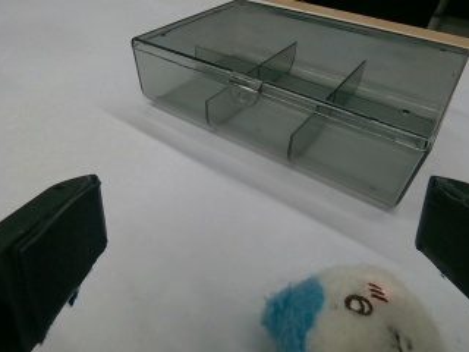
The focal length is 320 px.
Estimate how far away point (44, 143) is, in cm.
20.3
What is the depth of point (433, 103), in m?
0.22
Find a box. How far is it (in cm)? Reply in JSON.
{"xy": [361, 84], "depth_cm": 24.8}
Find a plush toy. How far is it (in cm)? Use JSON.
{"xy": [349, 311], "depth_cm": 9.7}
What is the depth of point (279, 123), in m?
0.17
